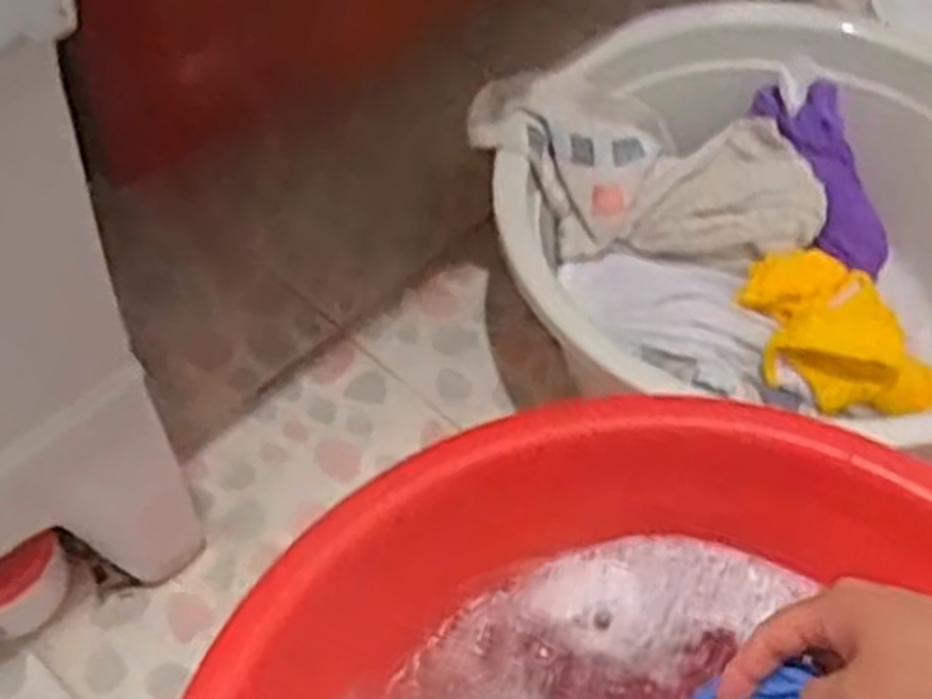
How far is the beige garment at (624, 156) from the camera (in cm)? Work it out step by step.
Opposite edges: (470, 140), (828, 211)
Real size ≈ 26.2 cm
Size in the image = sqrt((828 - 470)^2 + (211 - 140)^2) = 365 px
Focal length ≈ 1120 px
Depth = focal length * real size / size in the image = 1120 * 26.2 / 365 = 80.4 cm
